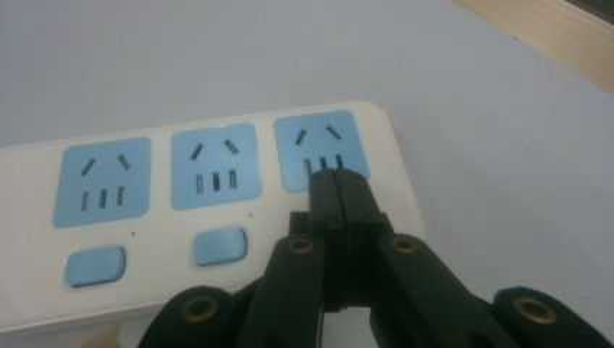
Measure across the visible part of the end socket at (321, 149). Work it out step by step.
Actual size ~ 3.5 cm
Edge pixels: (278, 156), (361, 143)
Apparent size = sqrt((361 - 278)**2 + (156 - 143)**2) = 84 px
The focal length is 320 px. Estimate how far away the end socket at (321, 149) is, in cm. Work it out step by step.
Distance = focal length * actual size / apparent size = 320 * 3.5 / 84 = 13.3 cm
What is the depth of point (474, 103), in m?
0.18
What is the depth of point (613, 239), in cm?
14.8
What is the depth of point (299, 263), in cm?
6.6
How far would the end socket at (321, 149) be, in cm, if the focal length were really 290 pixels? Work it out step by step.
Distance = focal length * actual size / apparent size = 290 * 3.5 / 84 = 12.1 cm
